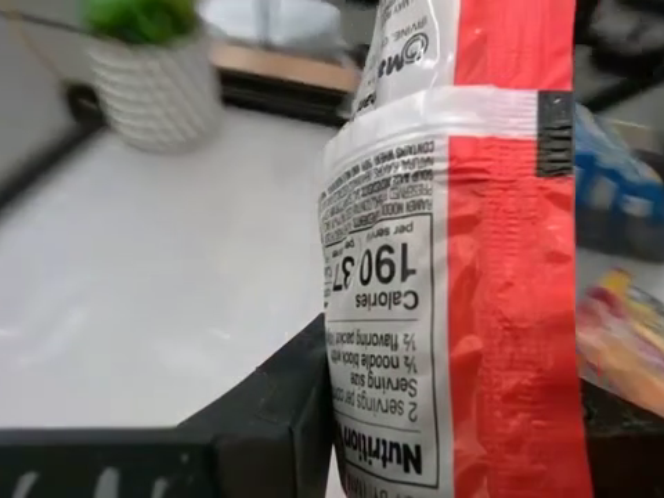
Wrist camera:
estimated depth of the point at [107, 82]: 512mm
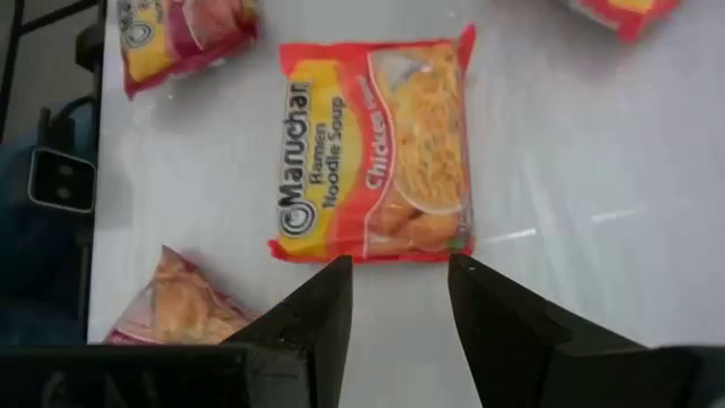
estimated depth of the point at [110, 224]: 279mm
